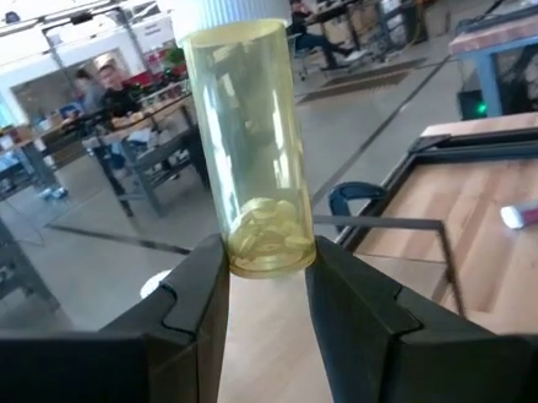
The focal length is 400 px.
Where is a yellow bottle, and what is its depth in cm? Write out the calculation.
Position in the image: (231, 16)
Opposite edges: (202, 136), (297, 124)
Size in pixels = √((297 − 202)² + (136 − 124)²) = 96 px
Real size ≈ 2.3 cm
Distance from the camera = focal length × real size ÷ size in pixels = 400 × 2.3 ÷ 96 = 9.6 cm
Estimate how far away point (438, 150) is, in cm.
70.5
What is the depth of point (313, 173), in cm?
310.5
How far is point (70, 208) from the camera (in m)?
4.890
